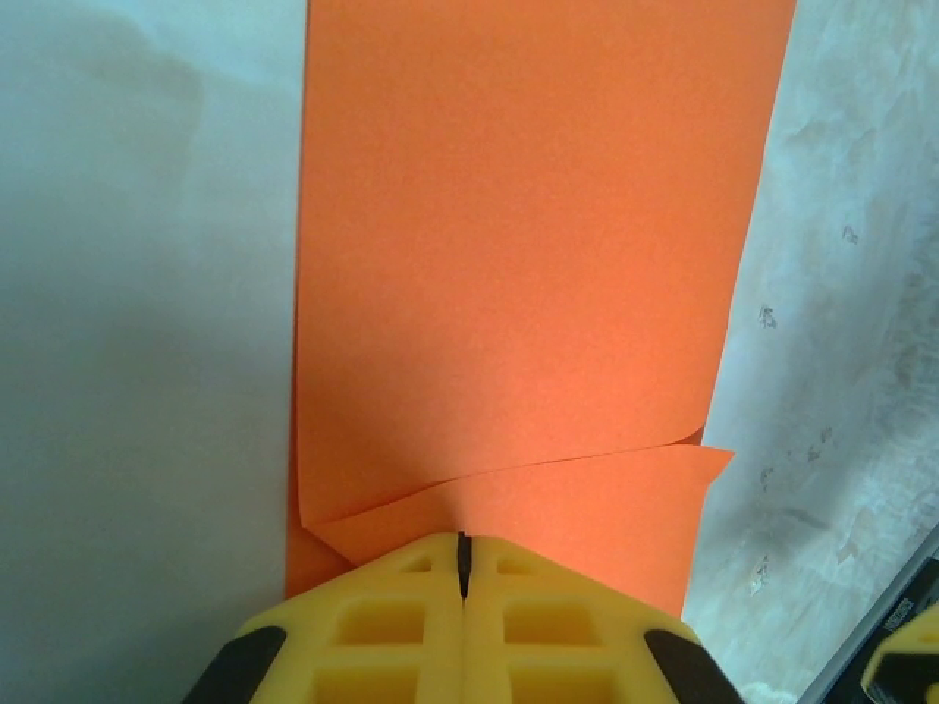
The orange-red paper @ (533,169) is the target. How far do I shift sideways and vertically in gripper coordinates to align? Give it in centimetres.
right 1.0 cm / up 5.9 cm

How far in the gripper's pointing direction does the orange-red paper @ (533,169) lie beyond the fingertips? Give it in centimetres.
approx. 2.1 cm

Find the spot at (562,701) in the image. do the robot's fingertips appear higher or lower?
higher

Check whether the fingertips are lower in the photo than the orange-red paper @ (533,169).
yes

